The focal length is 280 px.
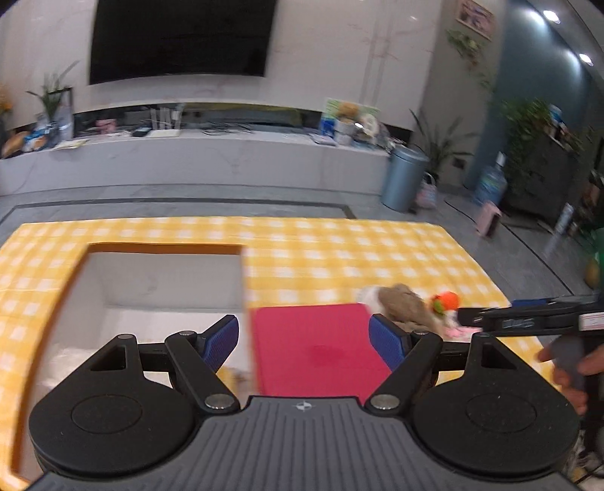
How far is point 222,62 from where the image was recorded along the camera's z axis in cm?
137.5

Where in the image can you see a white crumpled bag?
[64,359]

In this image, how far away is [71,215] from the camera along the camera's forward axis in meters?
1.211

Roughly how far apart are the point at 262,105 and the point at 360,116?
0.676 m

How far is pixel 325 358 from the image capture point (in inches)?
8.60

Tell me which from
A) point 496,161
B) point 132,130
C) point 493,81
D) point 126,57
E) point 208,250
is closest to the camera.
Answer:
point 208,250

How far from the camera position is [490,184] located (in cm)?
215.4

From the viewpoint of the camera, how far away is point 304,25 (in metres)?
1.387

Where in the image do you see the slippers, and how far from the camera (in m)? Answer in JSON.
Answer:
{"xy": [404, 302], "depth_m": 0.366}

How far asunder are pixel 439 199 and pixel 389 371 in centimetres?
230.1

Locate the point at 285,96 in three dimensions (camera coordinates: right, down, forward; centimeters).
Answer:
(-11.5, -102.4, 167.6)

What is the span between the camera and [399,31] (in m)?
1.470

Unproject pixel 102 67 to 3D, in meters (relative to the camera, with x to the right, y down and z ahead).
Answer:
(-1.274, -1.171, 1.163)

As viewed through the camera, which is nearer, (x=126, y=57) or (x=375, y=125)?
(x=126, y=57)

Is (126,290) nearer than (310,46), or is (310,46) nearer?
(126,290)

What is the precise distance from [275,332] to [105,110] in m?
2.081

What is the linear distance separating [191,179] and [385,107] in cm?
144.5

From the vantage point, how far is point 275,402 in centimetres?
6.1

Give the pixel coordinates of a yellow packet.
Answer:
(230,378)

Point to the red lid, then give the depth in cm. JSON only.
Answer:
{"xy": [317, 348], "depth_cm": 22.5}

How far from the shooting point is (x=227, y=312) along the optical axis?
0.379 metres
